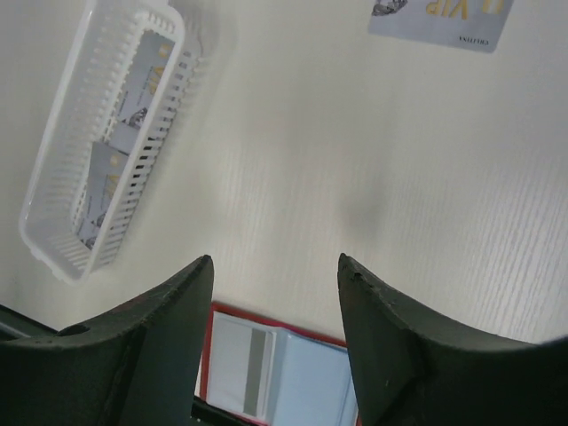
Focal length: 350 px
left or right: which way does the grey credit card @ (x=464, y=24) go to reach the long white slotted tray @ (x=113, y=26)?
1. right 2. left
2
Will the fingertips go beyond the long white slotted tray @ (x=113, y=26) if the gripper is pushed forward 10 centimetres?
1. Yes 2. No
2
